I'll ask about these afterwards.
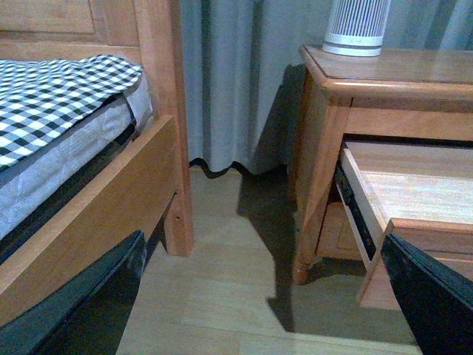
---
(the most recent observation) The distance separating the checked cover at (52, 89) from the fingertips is 14.4 in.
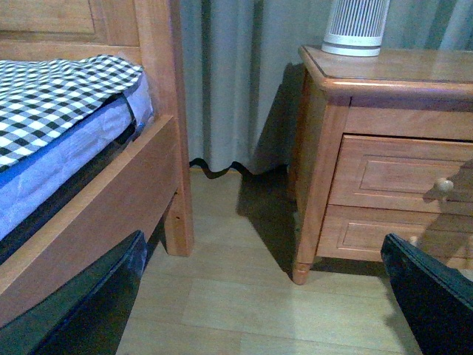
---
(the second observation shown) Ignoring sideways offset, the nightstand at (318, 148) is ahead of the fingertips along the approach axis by 14.9 in.
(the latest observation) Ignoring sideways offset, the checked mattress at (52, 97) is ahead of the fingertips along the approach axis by 10.3 in.
